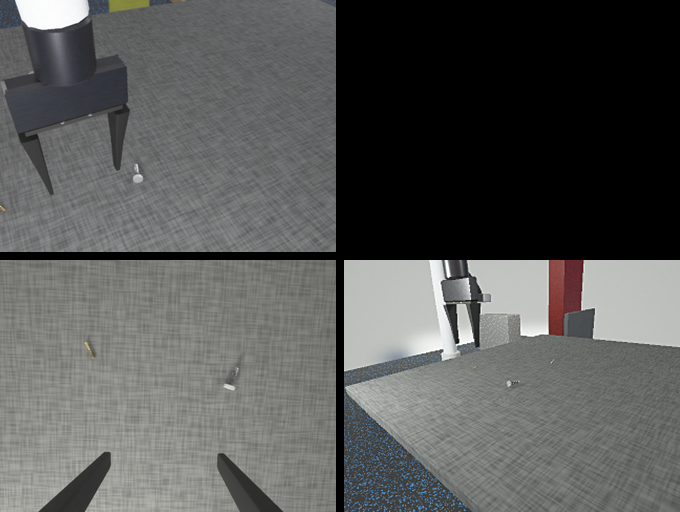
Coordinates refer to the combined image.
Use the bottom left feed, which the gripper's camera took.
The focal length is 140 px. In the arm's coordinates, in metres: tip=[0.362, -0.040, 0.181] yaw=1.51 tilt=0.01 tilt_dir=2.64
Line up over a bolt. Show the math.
Bolt: pixel (232, 380)
Where the gripper would land: (164, 416)
Offset right in the picture ~ 0.116 m
Offset up in the picture ~ 0.070 m
Picture right, in the arm's axes = (cos(yaw), sin(yaw)) = (cos(1.51), sin(1.51)) = (0.061, 0.998)
Picture up, in the arm's axes = (-sin(yaw), cos(yaw)) = (-0.998, 0.061)
Move = offset right * picture right + offset up * picture up = 0.116 * (0.061, 0.998) + 0.070 * (-0.998, 0.061) = (-0.063, 0.120) m
Goal = tip + move = (0.362, -0.040) + (-0.063, 0.120) = (0.299, 0.080) m
Distance to move = sqrt((-0.063)**2 + 0.120**2) = 0.136 m
Lined up to begin with (within 0.02 m)? 0.136 >= 0.02, so no
